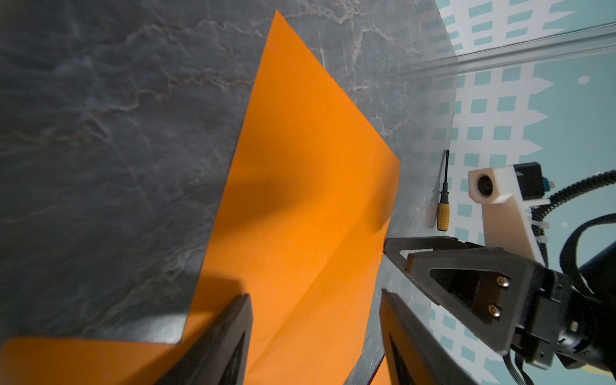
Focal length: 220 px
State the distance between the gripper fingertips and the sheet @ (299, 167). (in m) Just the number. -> 0.064
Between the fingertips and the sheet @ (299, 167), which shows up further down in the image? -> the fingertips
